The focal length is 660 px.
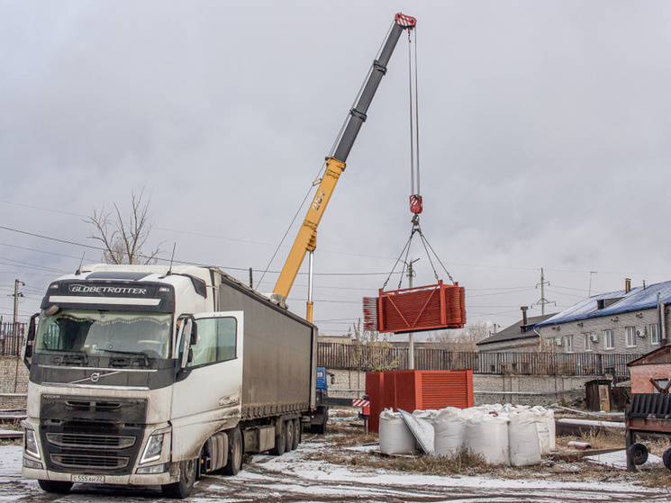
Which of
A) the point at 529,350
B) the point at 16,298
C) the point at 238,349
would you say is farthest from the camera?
the point at 529,350

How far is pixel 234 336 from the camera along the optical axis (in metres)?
10.1

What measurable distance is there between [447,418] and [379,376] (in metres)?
7.17

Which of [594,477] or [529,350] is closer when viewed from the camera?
[594,477]

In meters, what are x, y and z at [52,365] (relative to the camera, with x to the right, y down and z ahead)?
(-3.75, 1.52, 8.71)

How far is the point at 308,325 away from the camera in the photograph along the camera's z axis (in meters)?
18.5

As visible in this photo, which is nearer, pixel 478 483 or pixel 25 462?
pixel 25 462

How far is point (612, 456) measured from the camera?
1432cm

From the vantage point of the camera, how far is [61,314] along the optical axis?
897 cm

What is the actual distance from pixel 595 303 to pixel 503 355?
706 inches

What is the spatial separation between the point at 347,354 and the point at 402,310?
707 inches

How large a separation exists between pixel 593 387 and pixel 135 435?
2980 centimetres

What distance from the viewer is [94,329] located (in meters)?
8.88

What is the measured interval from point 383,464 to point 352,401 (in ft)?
39.3

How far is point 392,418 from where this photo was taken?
46.7 feet

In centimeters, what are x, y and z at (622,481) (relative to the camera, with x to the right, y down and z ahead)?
(487, 391, 1114)

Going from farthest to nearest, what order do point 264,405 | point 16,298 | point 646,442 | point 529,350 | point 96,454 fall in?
point 529,350
point 16,298
point 646,442
point 264,405
point 96,454

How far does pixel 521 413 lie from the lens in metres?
12.7

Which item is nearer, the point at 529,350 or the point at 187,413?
the point at 187,413

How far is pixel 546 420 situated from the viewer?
14278 mm

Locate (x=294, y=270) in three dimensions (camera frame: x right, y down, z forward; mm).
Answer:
(-1281, 600, 20766)

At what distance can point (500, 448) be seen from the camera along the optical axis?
12.3 meters

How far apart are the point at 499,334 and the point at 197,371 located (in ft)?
201
